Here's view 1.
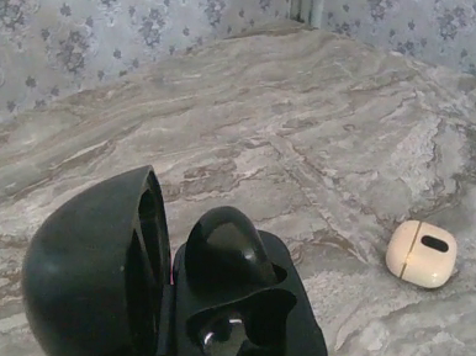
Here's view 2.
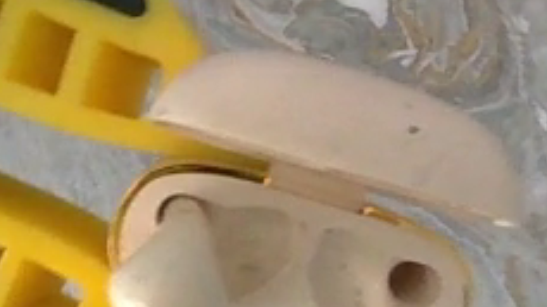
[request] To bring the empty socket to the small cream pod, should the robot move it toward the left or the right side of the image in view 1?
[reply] right
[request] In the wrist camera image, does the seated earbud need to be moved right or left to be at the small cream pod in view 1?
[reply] right
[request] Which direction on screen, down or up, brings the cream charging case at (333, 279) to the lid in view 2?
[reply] up
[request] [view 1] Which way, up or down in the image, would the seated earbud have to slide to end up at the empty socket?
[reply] down
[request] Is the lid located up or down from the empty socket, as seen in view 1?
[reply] up
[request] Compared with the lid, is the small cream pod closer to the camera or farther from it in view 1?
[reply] farther
